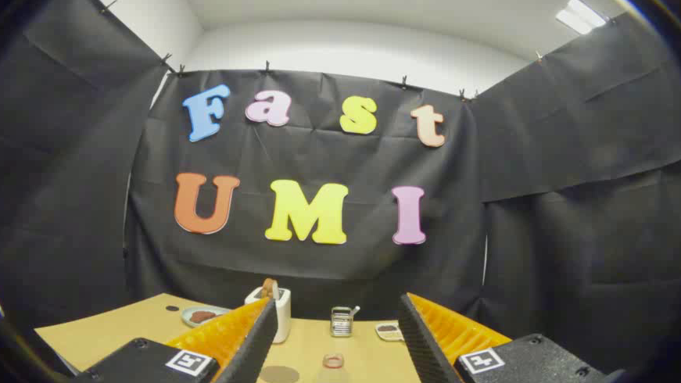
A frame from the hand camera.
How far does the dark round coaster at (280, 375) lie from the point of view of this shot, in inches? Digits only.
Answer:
16.6
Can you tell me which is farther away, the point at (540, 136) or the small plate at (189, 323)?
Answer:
point at (540, 136)
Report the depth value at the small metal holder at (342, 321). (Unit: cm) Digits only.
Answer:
71.6
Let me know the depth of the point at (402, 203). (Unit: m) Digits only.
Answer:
1.128
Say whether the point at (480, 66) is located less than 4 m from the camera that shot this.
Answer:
Yes
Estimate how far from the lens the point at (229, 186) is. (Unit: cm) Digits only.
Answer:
112.0
